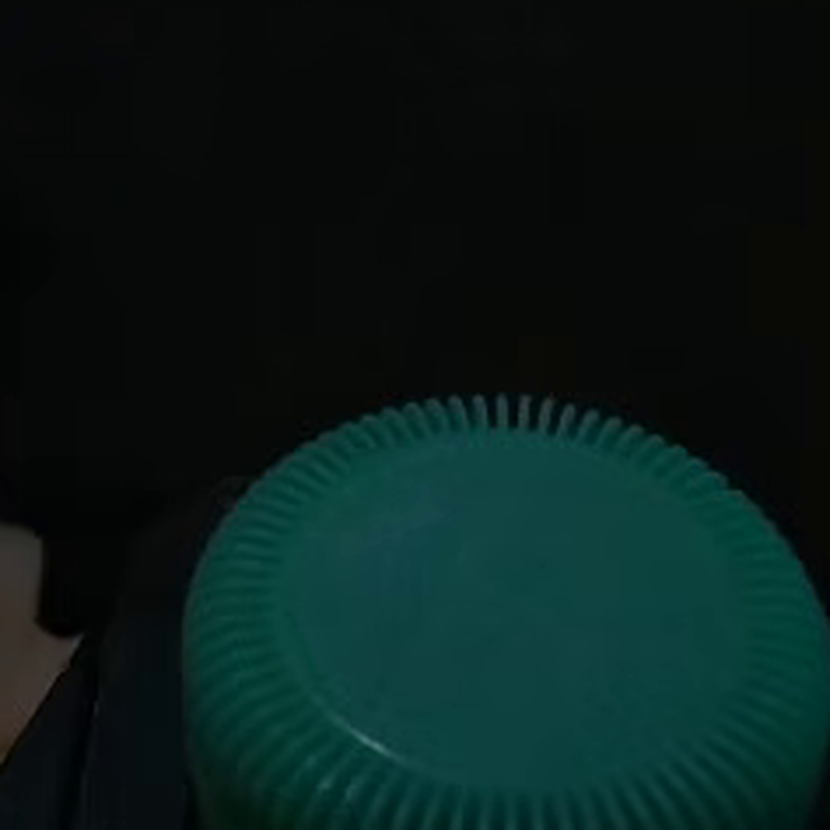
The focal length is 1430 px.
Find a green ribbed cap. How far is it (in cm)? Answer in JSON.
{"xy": [509, 663], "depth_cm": 6.5}
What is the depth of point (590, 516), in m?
0.071
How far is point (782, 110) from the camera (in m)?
0.923
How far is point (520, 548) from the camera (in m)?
0.069
